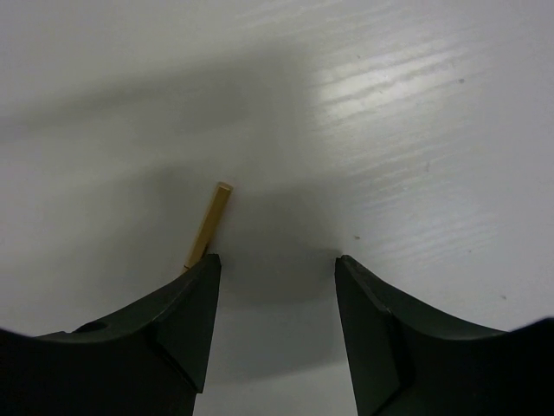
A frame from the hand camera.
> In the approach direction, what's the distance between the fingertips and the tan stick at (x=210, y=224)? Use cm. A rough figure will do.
1 cm
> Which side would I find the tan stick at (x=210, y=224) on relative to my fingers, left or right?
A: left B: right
A
